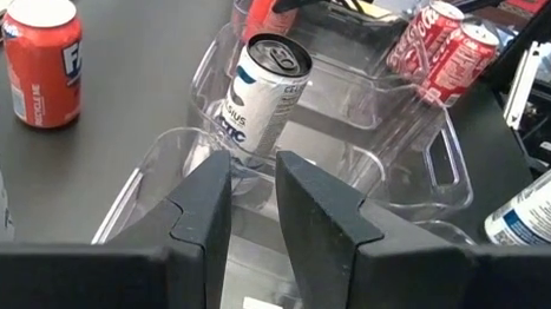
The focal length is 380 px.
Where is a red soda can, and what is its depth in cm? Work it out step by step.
Position in the image: (464, 56)
Opposite edges: (439, 50), (473, 79)
Apparent size = √((473 − 439)² + (79 − 50)²) = 45 px
True size ≈ 6.5 cm
Distance from the camera = focal length × true size ÷ apparent size = 380 × 6.5 ÷ 45 = 54.9 cm
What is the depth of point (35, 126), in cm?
38.9
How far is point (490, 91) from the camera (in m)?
0.701
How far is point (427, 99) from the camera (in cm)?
43.3
